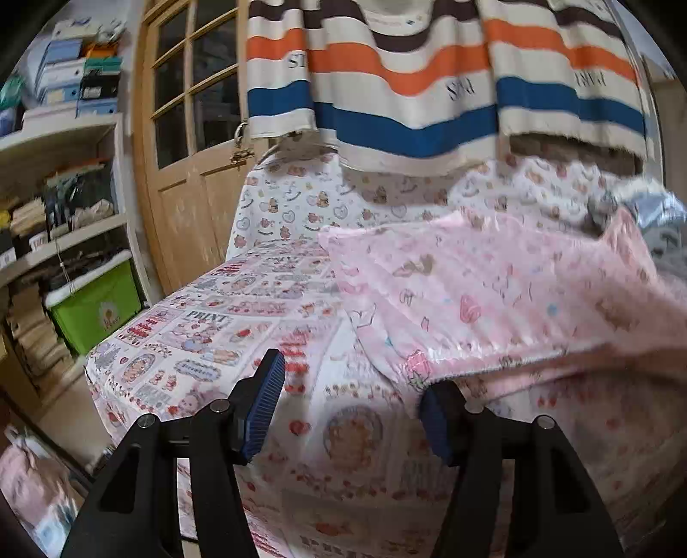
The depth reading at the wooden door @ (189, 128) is 73.8 cm.
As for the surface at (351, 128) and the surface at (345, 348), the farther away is the surface at (351, 128).
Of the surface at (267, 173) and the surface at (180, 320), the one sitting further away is the surface at (267, 173).
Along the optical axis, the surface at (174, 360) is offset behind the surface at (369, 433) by 5.8 cm.
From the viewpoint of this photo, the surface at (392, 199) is 52.0 cm away.
